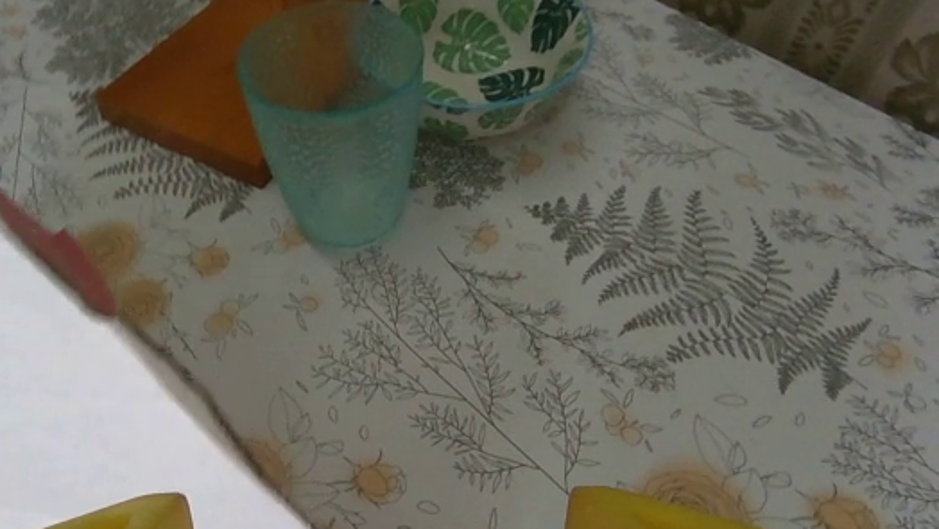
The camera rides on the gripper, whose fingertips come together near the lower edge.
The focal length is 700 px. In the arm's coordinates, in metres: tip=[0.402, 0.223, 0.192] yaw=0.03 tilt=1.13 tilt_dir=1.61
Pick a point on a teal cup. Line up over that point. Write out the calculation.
Teal cup: pixel (332, 69)
Spot straight below the gripper: below the picture
Error right in the picture ~ -0.020 m
Error up in the picture ~ 0.248 m
Picture right, in the arm's axes = (cos(yaw), sin(yaw)) = (cos(0.03), sin(0.03)) = (1.000, 0.030)
Picture up, in the arm's axes = (-sin(yaw), cos(yaw)) = (-0.030, 1.000)
Move = error right * picture right + error up * picture up = -0.020 * (1.000, 0.030) + 0.248 * (-0.030, 1.000) = (-0.027, 0.247) m
Target = tip + move = (0.402, 0.223) + (-0.027, 0.247) = (0.375, 0.470) m
Distance to move = sqrt((-0.027)**2 + 0.247**2) = 0.248 m
Lined up before the move (within 0.02 m)? 0.248 >= 0.02, so no
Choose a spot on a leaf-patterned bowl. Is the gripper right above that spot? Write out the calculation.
Leaf-patterned bowl: pixel (506, 34)
Spot straight below the gripper: below the picture
Error right in the picture ~ 0.078 m
Error up in the picture ~ 0.328 m
Picture right, in the arm's axes = (cos(yaw), sin(yaw)) = (cos(0.03), sin(0.03)) = (1.000, 0.030)
Picture up, in the arm's axes = (-sin(yaw), cos(yaw)) = (-0.030, 1.000)
Move = error right * picture right + error up * picture up = 0.078 * (1.000, 0.030) + 0.328 * (-0.030, 1.000) = (0.068, 0.330) m
Target = tip + move = (0.402, 0.223) + (0.068, 0.330) = (0.470, 0.553) m
Distance to move = sqrt(0.068**2 + 0.330**2) = 0.337 m
Lined up (within 0.02 m)? 0.337 >= 0.02, so no
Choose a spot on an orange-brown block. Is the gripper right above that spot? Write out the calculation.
Orange-brown block: pixel (180, 97)
Spot straight below the gripper: below the picture
Error right in the picture ~ -0.111 m
Error up in the picture ~ 0.295 m
Picture right, in the arm's axes = (cos(yaw), sin(yaw)) = (cos(0.03), sin(0.03)) = (1.000, 0.030)
Picture up, in the arm's axes = (-sin(yaw), cos(yaw)) = (-0.030, 1.000)
Move = error right * picture right + error up * picture up = -0.111 * (1.000, 0.030) + 0.295 * (-0.030, 1.000) = (-0.120, 0.292) m
Target = tip + move = (0.402, 0.223) + (-0.120, 0.292) = (0.282, 0.515) m
Distance to move = sqrt((-0.120)**2 + 0.292**2) = 0.316 m
Lined up (within 0.02 m)? 0.316 >= 0.02, so no
